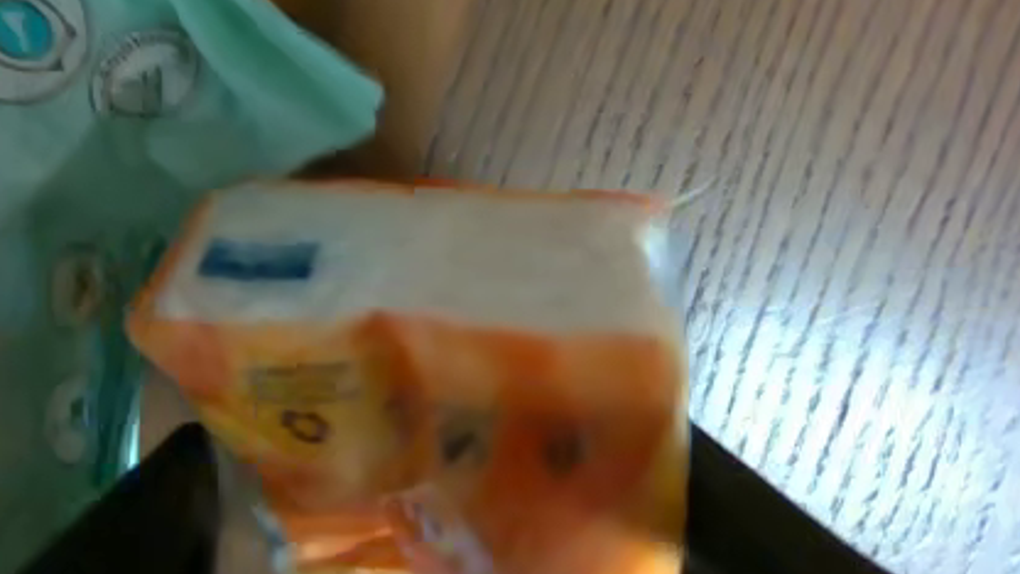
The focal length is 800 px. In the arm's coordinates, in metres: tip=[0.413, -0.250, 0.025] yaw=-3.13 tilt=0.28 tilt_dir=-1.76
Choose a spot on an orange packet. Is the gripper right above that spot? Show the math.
Orange packet: at (440, 374)
Going straight down, the gripper lands at: (405, 487)
Offset right in the picture ≈ 0.002 m
Offset up in the picture ≈ 0.021 m
Picture right, in the arm's axes = (cos(yaw), sin(yaw)) = (cos(-3.13), sin(-3.13)) = (-1.000, -0.012)
Picture up, in the arm's axes = (-sin(yaw), cos(yaw)) = (0.012, -1.000)
Move = offset right × picture right + offset up × picture up = 0.002 × (-1.000, -0.012) + 0.021 × (0.012, -1.000) = (-0.002, -0.021) m
Target = tip + move = (0.413, -0.250) + (-0.002, -0.021) = (0.411, -0.271) m
Distance to move = √((-0.002)² + (-0.021)²) = 0.021 m
Lined up (within 0.02 m)? 0.021 ≥ 0.02, so no
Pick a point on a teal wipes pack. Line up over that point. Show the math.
Teal wipes pack: at (1, 126)
Going straight down, the gripper lands at: (405, 487)
Offset right in the picture ≈ -0.044 m
Offset up in the picture ≈ 0.043 m
Picture right, in the arm's axes = (cos(yaw), sin(yaw)) = (cos(-3.13), sin(-3.13)) = (-1.000, -0.012)
Picture up, in the arm's axes = (-sin(yaw), cos(yaw)) = (0.012, -1.000)
Move = offset right × picture right + offset up × picture up = -0.044 × (-1.000, -0.012) + 0.043 × (0.012, -1.000) = (0.045, -0.042) m
Target = tip + move = (0.413, -0.250) + (0.045, -0.042) = (0.458, -0.292) m
Distance to move = √(0.045² + (-0.042)²) = 0.062 m
Lined up before the move (within 0.02 m)? 0.062 ≥ 0.02, so no
